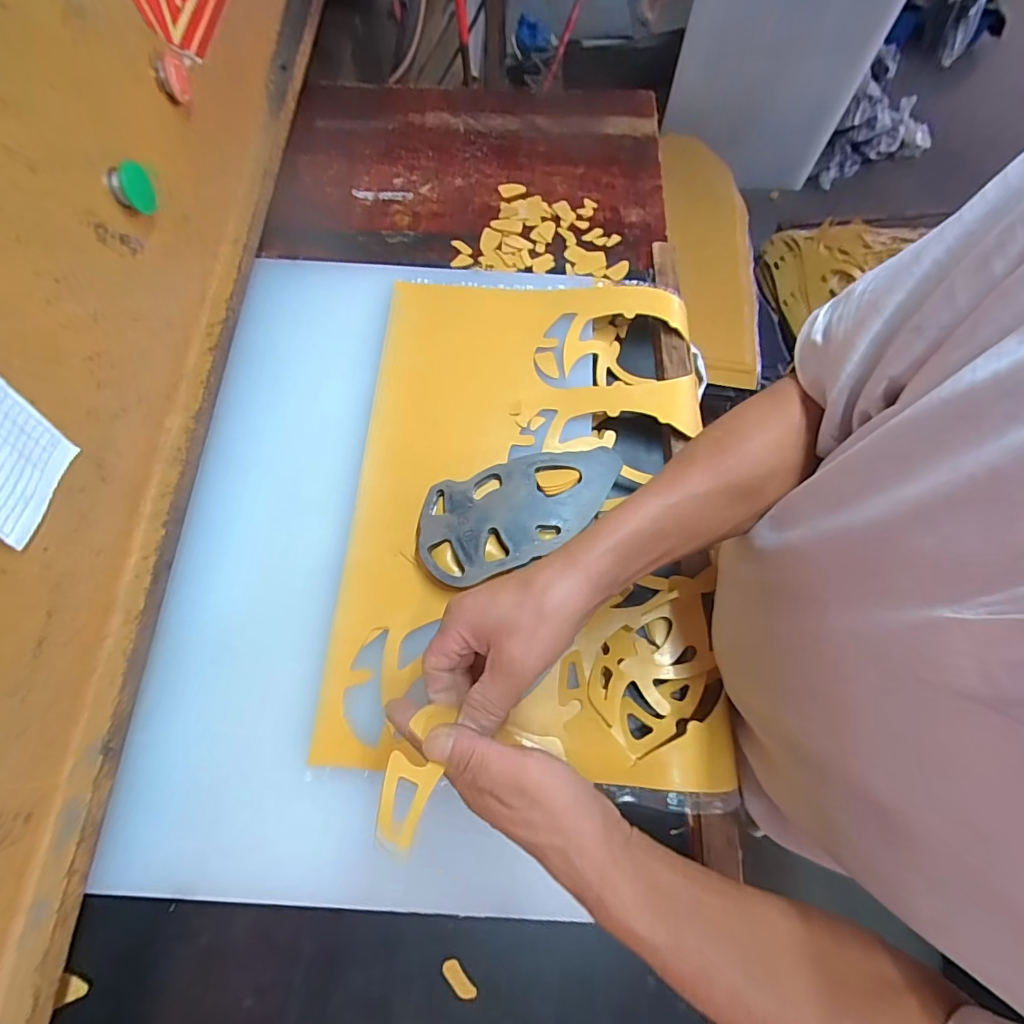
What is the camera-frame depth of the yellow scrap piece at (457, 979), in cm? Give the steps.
Edges: (445, 959), (473, 1000)
True size across the view ≈ 4.2 cm
Size in pixels = √((473 − 445)² + (1000 − 959)²) = 50 px
Focal length ≈ 490 px
Distance = focal length × true size / size in pixels = 490 × 4.2 / 50 = 41.2 cm
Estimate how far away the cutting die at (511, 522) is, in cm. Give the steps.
Edges: (416, 546), (620, 472)
True size across the view ≈ 22.8 cm
Size in pixels = √((620 − 416)² + (546 − 472)²) = 217 px
Distance = focal length × true size / size in pixels = 490 × 22.8 / 217 = 51.5 cm
